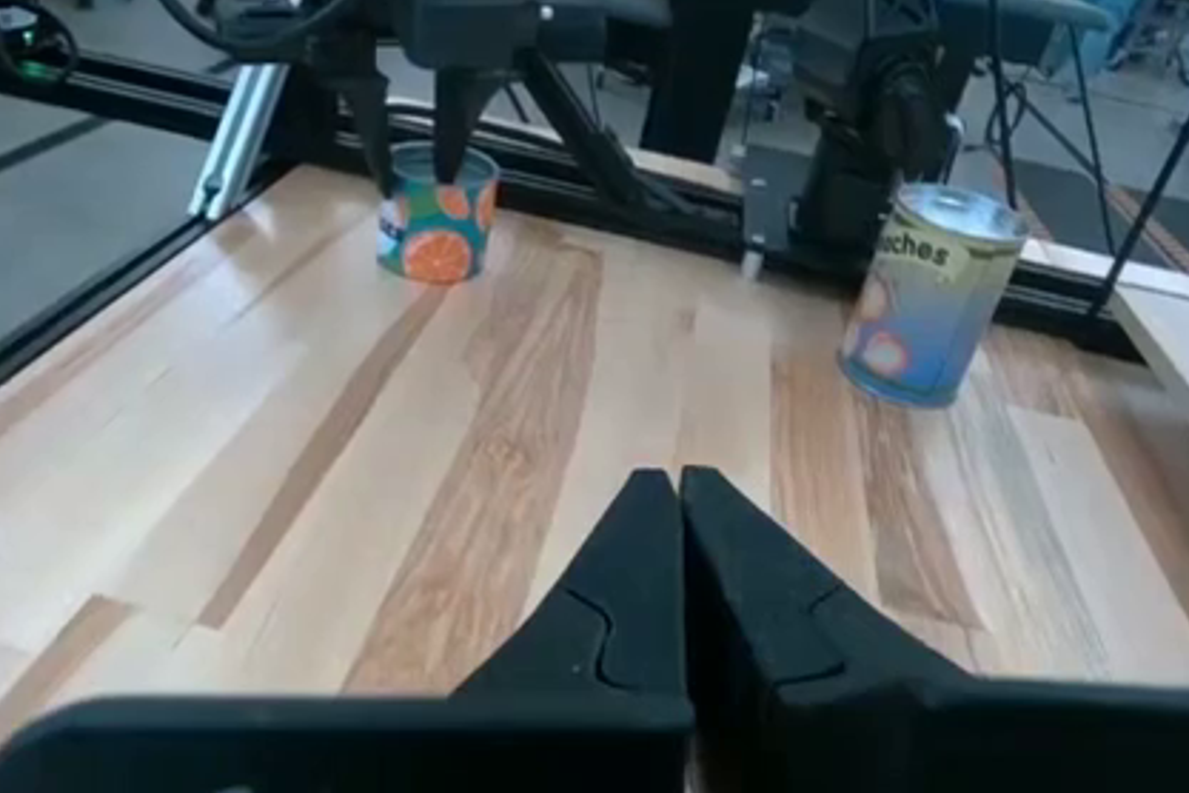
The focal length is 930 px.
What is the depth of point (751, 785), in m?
0.071
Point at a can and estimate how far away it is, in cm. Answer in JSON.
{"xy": [948, 249], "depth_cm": 44.9}
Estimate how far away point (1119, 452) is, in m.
0.487
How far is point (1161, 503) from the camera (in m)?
0.450
